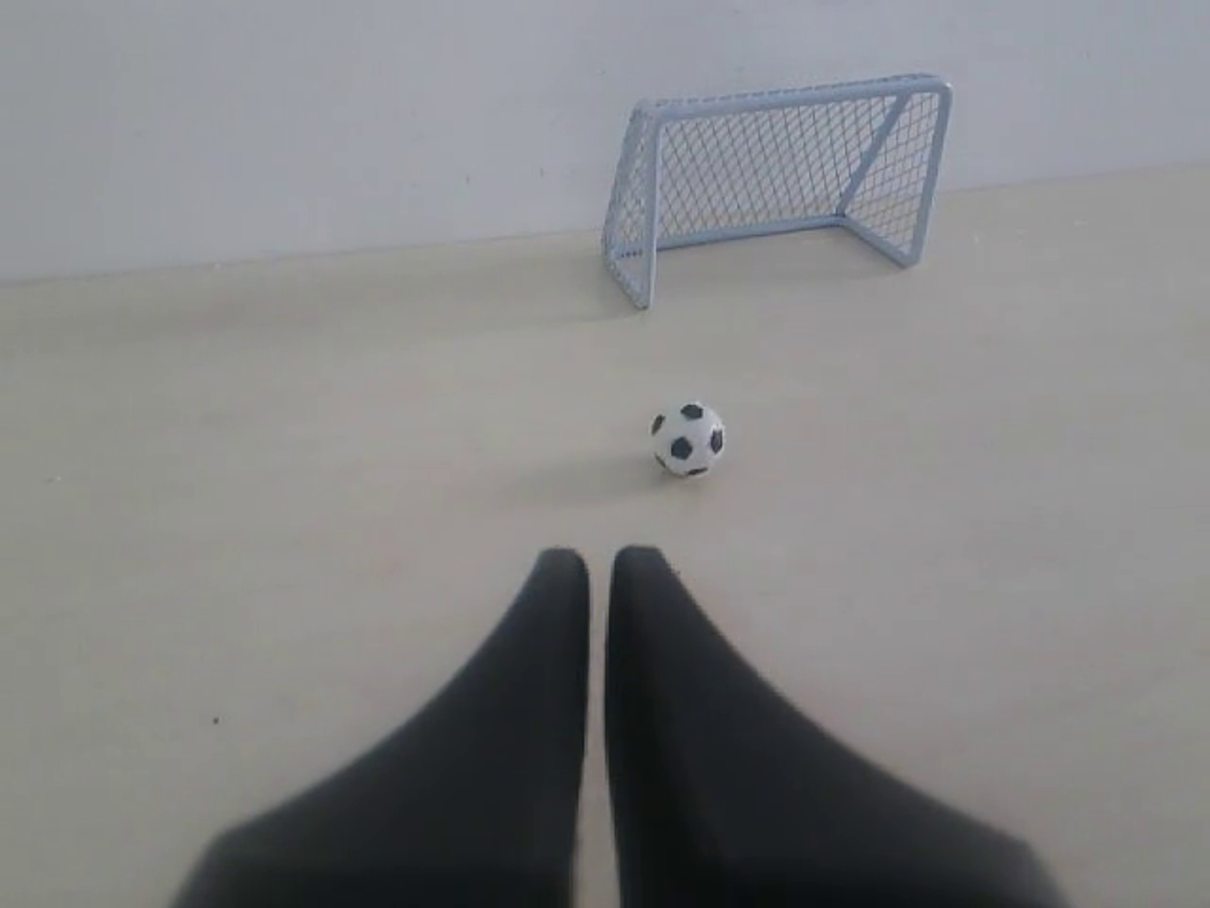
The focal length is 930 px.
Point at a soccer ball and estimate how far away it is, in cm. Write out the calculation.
Pixel: (687, 434)
Opposite edges: (683, 405), (694, 476)
Size in pixels = sqrt((694 - 683)**2 + (476 - 405)**2) = 72 px
True size ~ 3.5 cm
Depth = focal length * true size / size in pixels = 930 * 3.5 / 72 = 45.2 cm
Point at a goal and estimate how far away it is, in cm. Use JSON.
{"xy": [825, 156], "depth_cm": 66.5}
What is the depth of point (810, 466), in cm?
44.3
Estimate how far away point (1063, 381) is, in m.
0.51
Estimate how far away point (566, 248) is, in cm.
66.3
